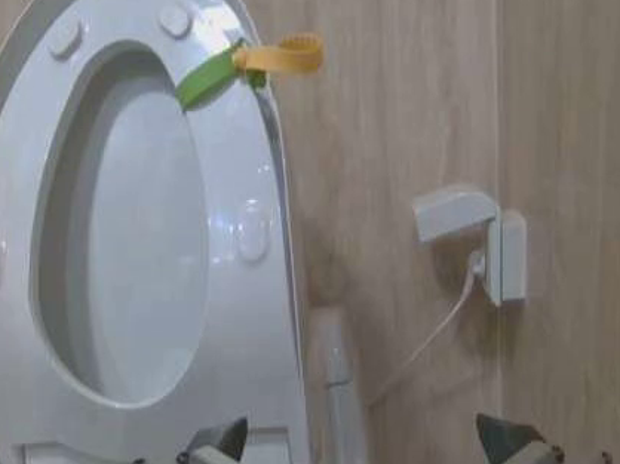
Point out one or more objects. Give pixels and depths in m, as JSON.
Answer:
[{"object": "lid", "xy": [119, 246], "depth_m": 0.599}]

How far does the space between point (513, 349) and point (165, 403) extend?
20.60 inches

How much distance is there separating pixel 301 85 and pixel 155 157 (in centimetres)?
32.9

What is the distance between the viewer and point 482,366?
2.683 feet

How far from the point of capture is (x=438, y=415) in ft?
2.755

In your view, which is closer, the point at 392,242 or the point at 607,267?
the point at 607,267

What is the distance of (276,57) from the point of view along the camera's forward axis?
19.50 inches

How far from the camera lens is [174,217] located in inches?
23.24

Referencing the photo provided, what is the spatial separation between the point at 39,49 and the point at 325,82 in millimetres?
424

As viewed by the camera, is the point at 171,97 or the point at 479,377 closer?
the point at 171,97

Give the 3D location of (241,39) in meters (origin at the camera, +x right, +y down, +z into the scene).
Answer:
(-0.074, -0.156, 0.539)

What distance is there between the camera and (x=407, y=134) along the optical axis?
0.823 metres

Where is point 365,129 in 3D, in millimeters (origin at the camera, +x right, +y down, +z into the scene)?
(98, -133, 837)

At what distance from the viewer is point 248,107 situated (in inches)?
20.61

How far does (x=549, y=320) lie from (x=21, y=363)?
60.9 centimetres

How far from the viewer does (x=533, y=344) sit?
24.71 inches

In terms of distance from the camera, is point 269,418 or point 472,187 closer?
point 269,418

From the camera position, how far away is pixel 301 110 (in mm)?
856
